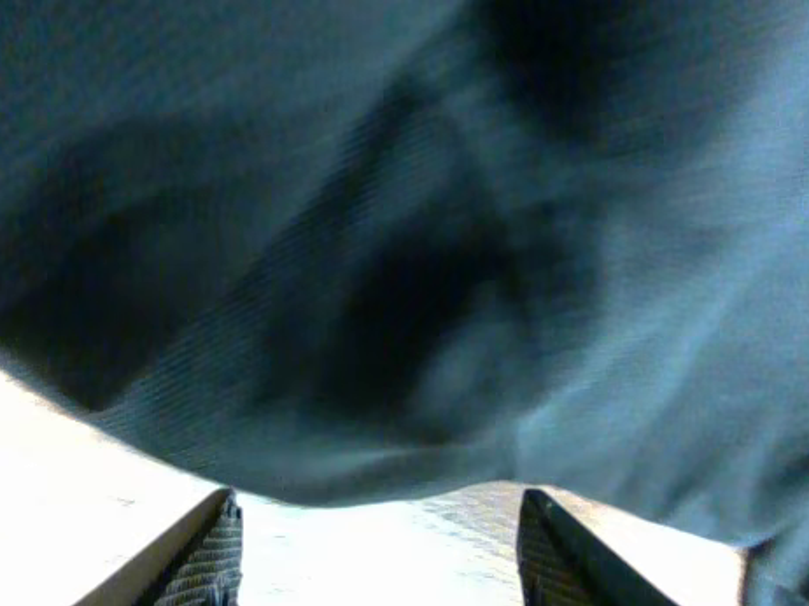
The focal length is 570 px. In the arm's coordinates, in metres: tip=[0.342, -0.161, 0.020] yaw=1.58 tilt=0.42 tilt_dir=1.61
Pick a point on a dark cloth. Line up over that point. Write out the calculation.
Dark cloth: at (401, 263)
Where the gripper would land: (319, 414)
Error right in the picture: about 0.020 m
Error up in the picture: about 0.031 m
Picture right, in the arm's axes = (cos(yaw), sin(yaw)) = (cos(1.58), sin(1.58)) = (-0.009, 1.000)
Picture up, in the arm's axes = (-sin(yaw), cos(yaw)) = (-1.000, -0.009)
Move = error right * picture right + error up * picture up = 0.020 * (-0.009, 1.000) + 0.031 * (-1.000, -0.009) = (-0.031, 0.020) m
Target = tip + move = (0.342, -0.161) + (-0.031, 0.020) = (0.311, -0.141) m
Distance to move = sqrt((-0.031)^2 + 0.020^2) = 0.037 m
Already lined up (within 0.02 m)? 0.037 >= 0.02, so no
